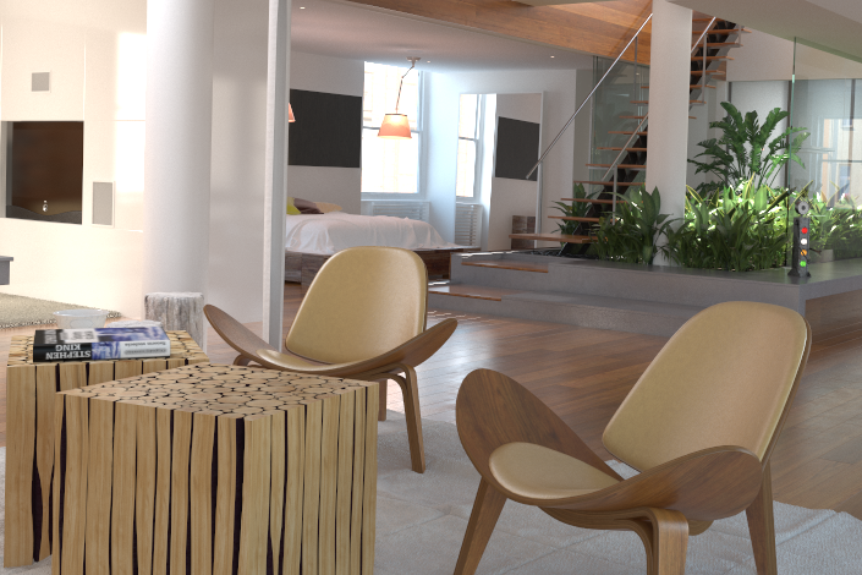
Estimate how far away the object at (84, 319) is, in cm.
319.5
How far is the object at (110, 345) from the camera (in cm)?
299.6
